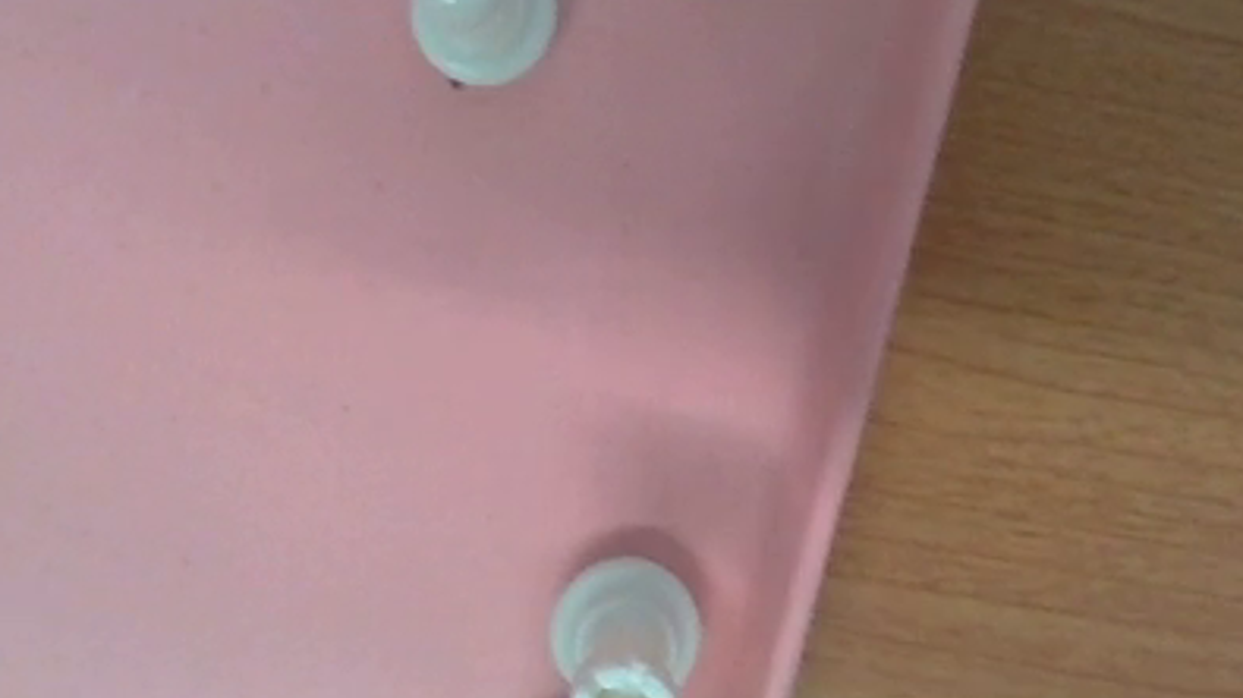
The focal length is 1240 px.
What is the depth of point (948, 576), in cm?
15.0
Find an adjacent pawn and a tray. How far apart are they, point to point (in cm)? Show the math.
Adjacent pawn: at (483, 4), depth ~ 13.3 cm
Tray: at (140, 388), depth ~ 14.6 cm
Gap across the image ~ 5.9 cm
Depth gap = 14.6 - 13.3 = 1.3 cm
Total distance = sqrt(gap across the image**2 + depth gap**2) = sqrt(5.9**2 + 1.3**2) = 6.0 cm
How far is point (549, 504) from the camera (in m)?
0.147
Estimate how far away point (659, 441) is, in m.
0.146
